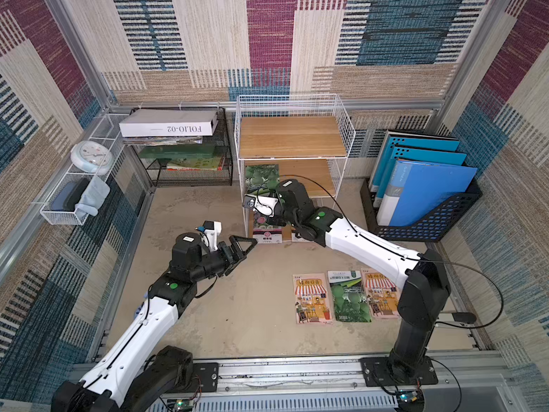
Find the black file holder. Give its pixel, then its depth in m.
(428, 228), 0.958 m
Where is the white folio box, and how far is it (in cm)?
(205, 121), 80.3 cm
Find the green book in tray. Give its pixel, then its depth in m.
(179, 151), 0.971 m
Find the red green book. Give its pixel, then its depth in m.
(197, 163), 1.023 m
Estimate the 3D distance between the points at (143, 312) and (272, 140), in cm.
53.1
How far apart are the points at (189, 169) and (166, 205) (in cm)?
25.3
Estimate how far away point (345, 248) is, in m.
0.563
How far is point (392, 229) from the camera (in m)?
0.982
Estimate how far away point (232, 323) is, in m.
0.849
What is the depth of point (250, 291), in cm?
91.2
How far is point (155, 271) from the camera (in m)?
0.955
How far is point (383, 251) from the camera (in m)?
0.515
